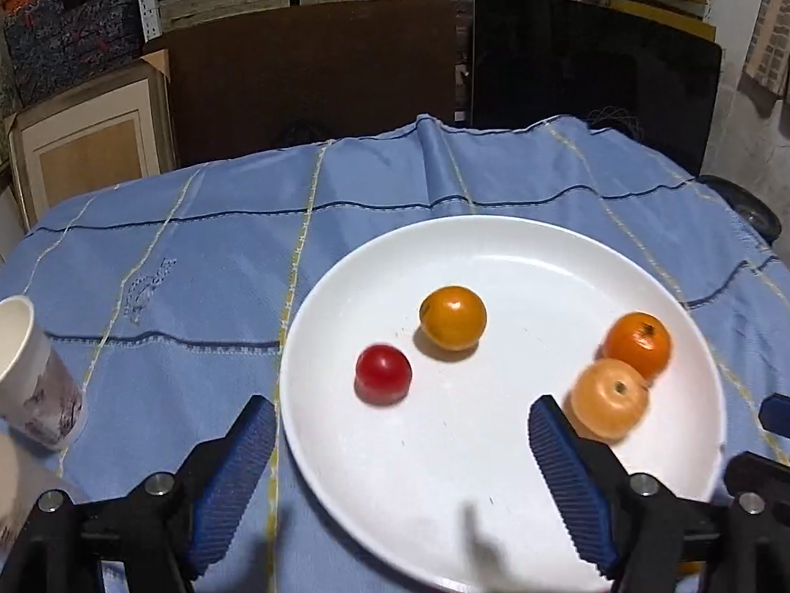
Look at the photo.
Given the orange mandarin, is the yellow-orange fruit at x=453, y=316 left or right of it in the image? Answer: Left.
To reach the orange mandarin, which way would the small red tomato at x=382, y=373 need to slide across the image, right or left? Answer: Right.
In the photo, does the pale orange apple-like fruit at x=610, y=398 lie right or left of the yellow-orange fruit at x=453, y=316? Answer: Right.
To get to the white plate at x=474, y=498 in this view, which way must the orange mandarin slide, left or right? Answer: Left.
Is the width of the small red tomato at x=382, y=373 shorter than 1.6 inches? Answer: Yes.
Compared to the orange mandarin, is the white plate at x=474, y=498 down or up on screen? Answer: Down.
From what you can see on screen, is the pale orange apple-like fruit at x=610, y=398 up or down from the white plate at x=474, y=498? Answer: Up.
